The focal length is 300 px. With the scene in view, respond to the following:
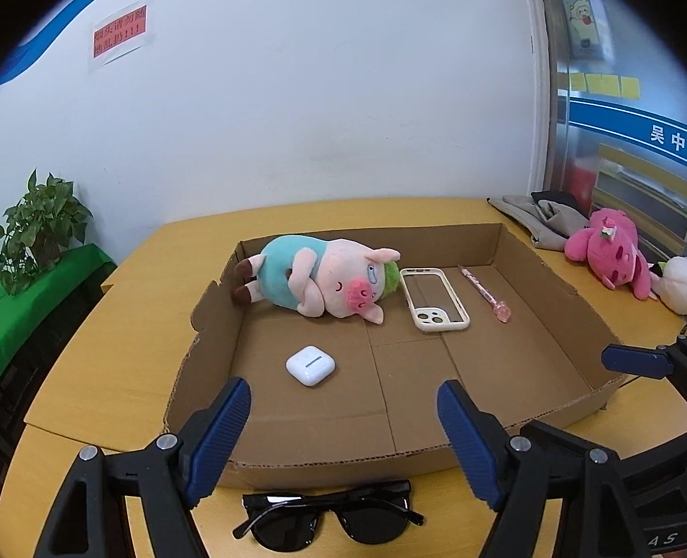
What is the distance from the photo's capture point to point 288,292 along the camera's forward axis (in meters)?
0.367

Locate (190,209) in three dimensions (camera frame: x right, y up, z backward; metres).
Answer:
(-0.485, 0.231, -0.846)

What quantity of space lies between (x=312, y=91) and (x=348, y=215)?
0.379m

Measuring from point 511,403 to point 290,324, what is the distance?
28.5cm

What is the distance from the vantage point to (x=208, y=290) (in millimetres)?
304

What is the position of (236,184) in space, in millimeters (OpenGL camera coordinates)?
(-319, 290, -828)

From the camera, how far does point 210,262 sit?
577mm

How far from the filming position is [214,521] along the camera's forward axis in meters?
0.173

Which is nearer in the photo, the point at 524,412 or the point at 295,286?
the point at 524,412

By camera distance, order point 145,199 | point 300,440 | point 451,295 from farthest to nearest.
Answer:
1. point 145,199
2. point 451,295
3. point 300,440

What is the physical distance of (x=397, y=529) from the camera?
16.7 cm

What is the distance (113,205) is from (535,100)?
4.892ft

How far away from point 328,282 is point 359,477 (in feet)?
0.731

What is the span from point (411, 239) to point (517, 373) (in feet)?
0.857

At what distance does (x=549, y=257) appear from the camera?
0.542 m

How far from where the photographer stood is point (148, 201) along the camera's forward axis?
31.83 inches

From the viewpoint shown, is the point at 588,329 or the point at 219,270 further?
the point at 219,270

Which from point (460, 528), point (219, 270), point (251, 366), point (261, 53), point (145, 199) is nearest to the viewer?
point (460, 528)

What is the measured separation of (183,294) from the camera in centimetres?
47.8

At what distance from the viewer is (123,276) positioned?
56.0 cm

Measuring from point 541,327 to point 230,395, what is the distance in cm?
41.0

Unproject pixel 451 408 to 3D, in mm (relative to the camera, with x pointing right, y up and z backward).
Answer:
(38, -45, -93)

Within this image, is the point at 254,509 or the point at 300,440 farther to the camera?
the point at 300,440
